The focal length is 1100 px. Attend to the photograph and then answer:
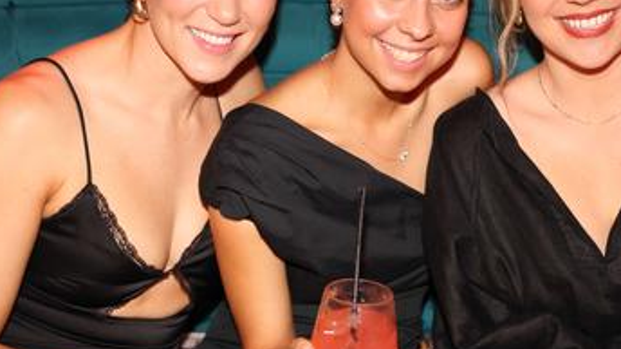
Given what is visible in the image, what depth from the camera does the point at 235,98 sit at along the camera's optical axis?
2.84 m

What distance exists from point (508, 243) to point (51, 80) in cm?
103

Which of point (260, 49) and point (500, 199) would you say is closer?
point (500, 199)

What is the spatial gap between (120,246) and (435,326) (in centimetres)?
77

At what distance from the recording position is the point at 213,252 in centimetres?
260

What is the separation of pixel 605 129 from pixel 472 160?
0.32 meters

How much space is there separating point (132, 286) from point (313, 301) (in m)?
0.45

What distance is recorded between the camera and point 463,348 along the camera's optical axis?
2390 millimetres

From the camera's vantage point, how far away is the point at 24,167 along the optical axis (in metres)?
2.25

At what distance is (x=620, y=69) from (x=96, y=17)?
1.52 m

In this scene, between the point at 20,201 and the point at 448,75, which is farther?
the point at 448,75

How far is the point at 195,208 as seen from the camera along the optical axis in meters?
2.61

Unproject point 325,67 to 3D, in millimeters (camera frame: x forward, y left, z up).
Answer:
(2625, -37, 254)

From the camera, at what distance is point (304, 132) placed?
2530 millimetres

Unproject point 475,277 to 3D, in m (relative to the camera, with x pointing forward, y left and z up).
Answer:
(2.39, -0.36, -0.22)

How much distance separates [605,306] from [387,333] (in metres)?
0.67

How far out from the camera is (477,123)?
2437 millimetres

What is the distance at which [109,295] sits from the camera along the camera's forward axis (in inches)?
98.1

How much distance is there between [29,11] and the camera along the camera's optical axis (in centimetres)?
315

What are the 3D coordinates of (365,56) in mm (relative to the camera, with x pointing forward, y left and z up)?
(2422, -122, 259)

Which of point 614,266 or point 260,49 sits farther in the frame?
point 260,49
